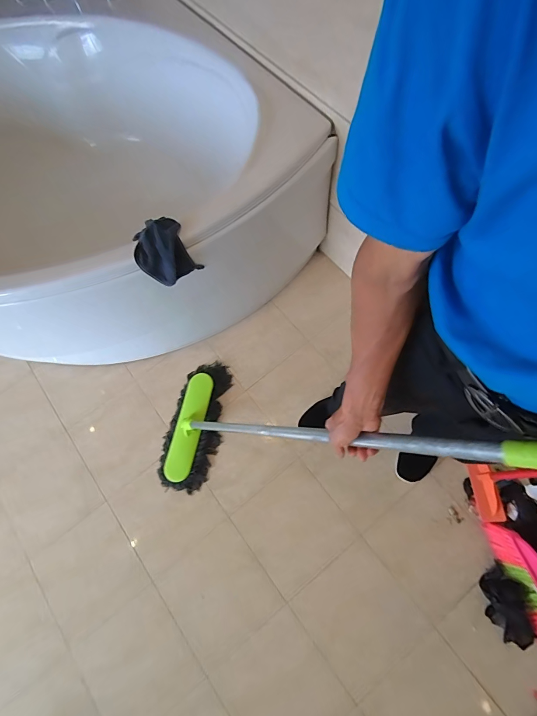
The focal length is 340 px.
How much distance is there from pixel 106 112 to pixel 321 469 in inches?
59.78

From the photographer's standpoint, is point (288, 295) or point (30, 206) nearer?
point (288, 295)

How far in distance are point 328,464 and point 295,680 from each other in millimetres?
587

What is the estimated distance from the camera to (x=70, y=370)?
122.1 cm

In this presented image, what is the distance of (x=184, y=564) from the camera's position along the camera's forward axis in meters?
1.036

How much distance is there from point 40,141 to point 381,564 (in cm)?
191.2

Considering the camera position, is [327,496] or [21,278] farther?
[327,496]

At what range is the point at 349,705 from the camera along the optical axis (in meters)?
0.931

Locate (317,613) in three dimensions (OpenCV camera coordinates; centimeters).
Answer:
(14.3, 74.5, 100.3)

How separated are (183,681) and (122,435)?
0.712m

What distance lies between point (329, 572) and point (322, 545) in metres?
0.073

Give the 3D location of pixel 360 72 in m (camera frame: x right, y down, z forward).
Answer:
(0.205, -0.636, 0.768)

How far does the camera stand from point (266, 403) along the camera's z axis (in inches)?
47.64

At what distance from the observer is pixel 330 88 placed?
79.9 cm

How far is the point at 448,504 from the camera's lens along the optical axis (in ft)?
3.496

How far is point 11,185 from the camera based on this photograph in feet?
4.482

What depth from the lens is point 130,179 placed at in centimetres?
165.4

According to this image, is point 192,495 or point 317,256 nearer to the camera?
point 192,495

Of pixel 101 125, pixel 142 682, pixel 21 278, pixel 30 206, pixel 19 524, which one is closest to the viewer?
pixel 21 278

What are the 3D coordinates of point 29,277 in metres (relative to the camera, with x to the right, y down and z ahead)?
(-0.511, -0.172, 0.736)

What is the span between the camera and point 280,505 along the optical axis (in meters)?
1.097

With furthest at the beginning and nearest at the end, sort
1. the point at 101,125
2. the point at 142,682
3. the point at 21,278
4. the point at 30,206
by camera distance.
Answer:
the point at 30,206, the point at 101,125, the point at 142,682, the point at 21,278

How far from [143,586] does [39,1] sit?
173.7cm
